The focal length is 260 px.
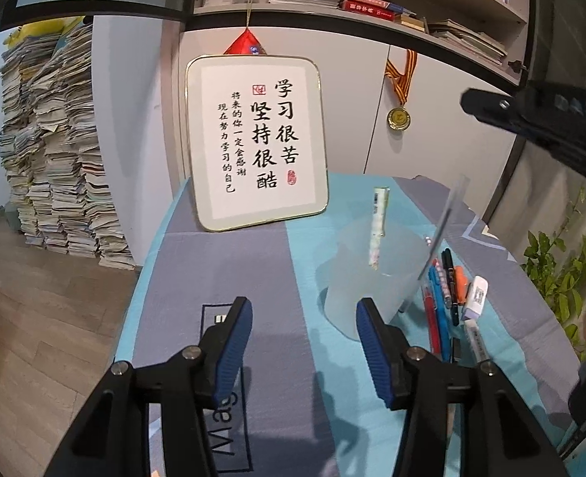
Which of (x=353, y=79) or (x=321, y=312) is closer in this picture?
(x=321, y=312)

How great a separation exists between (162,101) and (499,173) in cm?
107.1

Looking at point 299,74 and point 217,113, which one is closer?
point 217,113

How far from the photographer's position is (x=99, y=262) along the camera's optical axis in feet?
2.971

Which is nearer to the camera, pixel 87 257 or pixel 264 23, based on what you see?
pixel 264 23

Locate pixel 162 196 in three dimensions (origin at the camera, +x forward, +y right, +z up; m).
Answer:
(0.657, -0.374, 0.120)

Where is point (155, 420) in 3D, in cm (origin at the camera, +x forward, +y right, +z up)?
(14.2, -11.1, -14.2)

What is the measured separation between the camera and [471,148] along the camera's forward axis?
625 millimetres

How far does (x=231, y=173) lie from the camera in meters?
0.317

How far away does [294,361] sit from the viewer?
20.5cm

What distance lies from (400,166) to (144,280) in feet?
2.261

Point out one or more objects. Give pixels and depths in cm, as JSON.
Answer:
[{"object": "frosted cup", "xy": [365, 275], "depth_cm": 17.5}, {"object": "worktop", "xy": [265, 280], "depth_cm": 27.5}, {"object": "framed sign", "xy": [258, 142], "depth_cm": 32.0}, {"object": "eraser", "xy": [475, 296], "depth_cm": 24.9}]

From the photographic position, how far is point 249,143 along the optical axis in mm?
316

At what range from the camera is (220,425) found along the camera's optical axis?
150 mm

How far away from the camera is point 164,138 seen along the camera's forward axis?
1.815 feet

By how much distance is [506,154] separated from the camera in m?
0.623

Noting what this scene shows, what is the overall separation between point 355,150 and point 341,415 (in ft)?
2.066

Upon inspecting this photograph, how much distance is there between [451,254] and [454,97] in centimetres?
51.6
